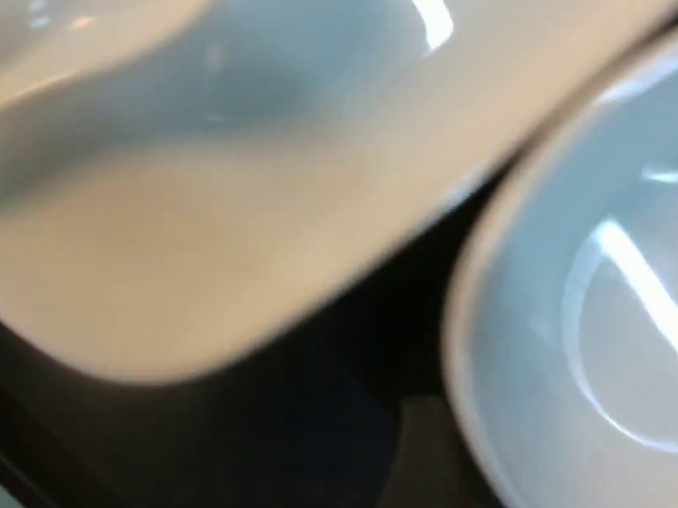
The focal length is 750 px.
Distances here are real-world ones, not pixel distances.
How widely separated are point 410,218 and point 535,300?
0.151ft

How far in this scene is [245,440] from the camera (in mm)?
191

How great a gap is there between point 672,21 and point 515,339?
83 mm

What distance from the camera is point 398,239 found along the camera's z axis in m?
0.17

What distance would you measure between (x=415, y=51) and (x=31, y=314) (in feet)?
0.33

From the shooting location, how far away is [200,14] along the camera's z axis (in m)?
0.17

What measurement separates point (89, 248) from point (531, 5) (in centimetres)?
11.1

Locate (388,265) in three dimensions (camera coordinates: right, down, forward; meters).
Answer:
(0.012, 0.003, 0.188)

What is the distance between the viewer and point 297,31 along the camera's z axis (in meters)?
0.17

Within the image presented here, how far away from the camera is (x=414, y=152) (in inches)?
6.52

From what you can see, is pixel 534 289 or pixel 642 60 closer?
pixel 642 60

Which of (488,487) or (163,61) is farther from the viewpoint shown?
(488,487)

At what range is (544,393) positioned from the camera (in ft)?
0.64

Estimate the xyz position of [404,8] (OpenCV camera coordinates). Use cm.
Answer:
(1.5, -5.5, 17.1)

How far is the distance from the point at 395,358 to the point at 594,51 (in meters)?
0.09

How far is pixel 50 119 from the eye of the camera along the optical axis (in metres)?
0.17

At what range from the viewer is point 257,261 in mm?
164

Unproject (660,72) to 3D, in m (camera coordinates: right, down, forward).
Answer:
(0.068, -0.038, 0.161)

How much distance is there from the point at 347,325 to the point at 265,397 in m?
0.03

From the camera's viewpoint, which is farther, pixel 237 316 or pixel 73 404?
pixel 73 404

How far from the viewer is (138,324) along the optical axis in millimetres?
158
